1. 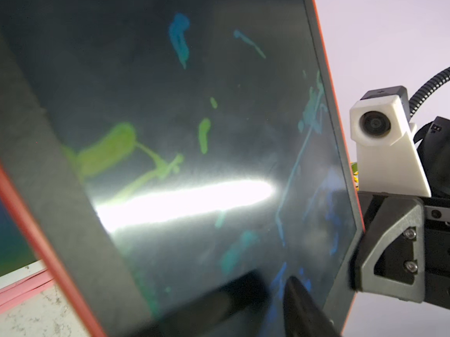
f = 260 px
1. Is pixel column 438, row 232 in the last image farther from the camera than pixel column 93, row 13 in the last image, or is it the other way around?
pixel column 438, row 232 in the last image
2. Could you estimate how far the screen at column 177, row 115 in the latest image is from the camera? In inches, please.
2.6 inches
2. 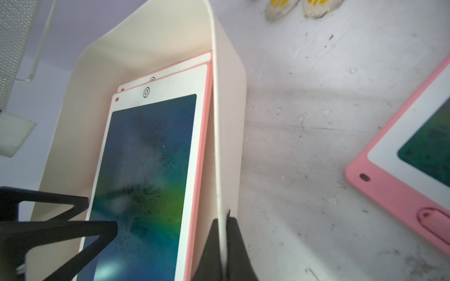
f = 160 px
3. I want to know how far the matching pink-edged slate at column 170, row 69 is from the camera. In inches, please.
6.7 inches
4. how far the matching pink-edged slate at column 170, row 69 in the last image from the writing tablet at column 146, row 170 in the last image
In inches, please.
4.1 inches
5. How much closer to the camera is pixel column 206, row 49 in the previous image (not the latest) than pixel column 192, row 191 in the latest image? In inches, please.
2.2 inches
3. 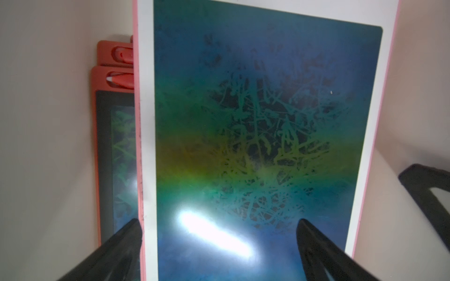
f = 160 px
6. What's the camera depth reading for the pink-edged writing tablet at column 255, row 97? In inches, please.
4.6 inches
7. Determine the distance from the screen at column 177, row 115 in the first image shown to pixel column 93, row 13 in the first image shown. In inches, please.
1.1 inches
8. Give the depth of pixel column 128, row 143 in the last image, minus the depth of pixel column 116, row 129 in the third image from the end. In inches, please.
3.2 inches
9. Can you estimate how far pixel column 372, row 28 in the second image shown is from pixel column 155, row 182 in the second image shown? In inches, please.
8.0 inches
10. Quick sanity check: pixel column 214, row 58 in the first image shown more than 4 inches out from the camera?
nope
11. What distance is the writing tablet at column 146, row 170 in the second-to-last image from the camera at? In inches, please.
6.4 inches
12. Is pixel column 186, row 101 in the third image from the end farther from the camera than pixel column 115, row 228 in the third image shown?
nope
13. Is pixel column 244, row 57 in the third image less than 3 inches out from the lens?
nope
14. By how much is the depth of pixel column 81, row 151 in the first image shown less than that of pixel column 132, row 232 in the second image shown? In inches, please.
4.2 inches
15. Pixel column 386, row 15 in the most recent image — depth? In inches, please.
4.8 inches
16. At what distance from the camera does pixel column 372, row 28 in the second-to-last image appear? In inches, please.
4.2 inches
